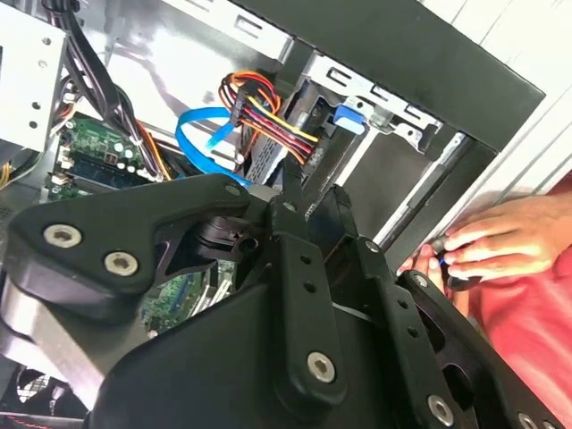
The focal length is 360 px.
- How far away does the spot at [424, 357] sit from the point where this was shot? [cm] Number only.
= 7.7
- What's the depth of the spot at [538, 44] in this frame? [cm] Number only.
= 34.4
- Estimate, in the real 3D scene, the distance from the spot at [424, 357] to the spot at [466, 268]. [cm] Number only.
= 40.0
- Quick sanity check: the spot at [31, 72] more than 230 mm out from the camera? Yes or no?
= No
